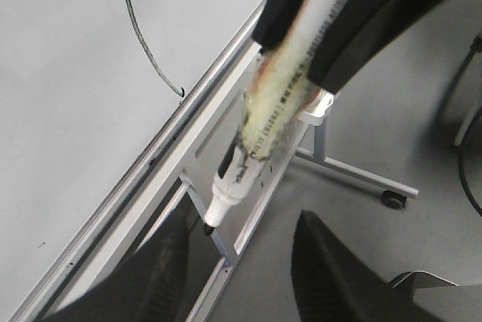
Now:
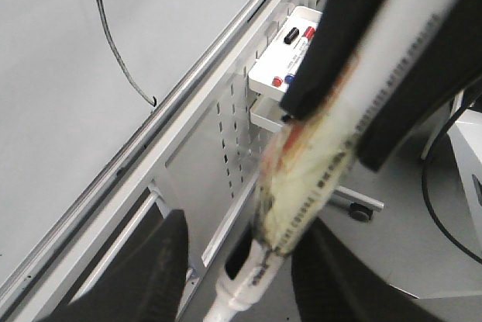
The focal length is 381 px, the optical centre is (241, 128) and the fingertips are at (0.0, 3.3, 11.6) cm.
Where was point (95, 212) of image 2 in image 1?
[131, 201]
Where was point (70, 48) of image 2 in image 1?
[99, 42]
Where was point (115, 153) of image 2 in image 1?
[146, 144]
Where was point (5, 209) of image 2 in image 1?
[46, 198]
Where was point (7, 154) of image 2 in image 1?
[46, 146]
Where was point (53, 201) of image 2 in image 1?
[91, 191]
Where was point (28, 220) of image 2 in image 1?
[68, 209]
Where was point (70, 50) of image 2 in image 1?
[99, 44]
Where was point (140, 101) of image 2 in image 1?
[169, 92]
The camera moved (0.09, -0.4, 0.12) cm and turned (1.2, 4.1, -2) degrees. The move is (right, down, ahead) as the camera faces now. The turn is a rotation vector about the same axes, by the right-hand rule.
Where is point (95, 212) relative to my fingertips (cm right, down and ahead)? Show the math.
In image 1: (131, 201)
Lens distortion: small
With the camera's turn undone = (131, 201) rotated by (-1.2, -4.1, 2) degrees = (98, 207)
Shift in y = 207 − 212 = -5 px, too small to triangulate
Estimated depth ≈ 34.5 cm
Right of the camera ≈ -13.1 cm
Down from the camera ≈ 7.5 cm
Offset = (right, down, depth) − fingertips = (-13.1, 7.5, 34.5) − (0.0, 3.3, 11.6) = (-13.1, 4.2, 22.9) cm
Between the fingers? no
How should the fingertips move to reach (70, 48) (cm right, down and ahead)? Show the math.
In image 1: (99, 42)
Lens distortion: small
With the camera's turn undone = (99, 42) rotated by (-1.2, -4.1, 2) degrees = (71, 42)
Shift in y = 42 − 48 = -6 px, too small to triangulate
Estimated depth ≈ 26.0 cm
Right of the camera = (x − centre x) × depth ÷ focal length = (70 − 241) × 26.0 ÷ 381 = -11.7 cm
Down from the camera = (y − centre y) × depth ÷ focal length = (48 − 128) × 26.0 ÷ 381 = -5.5 cm
Offset = (right, down, depth) − fingertips = (-11.7, -5.5, 26.0) − (0.0, 3.3, 11.6) = (-11.7, -8.8, 14.4) cm
Between the fingers? no
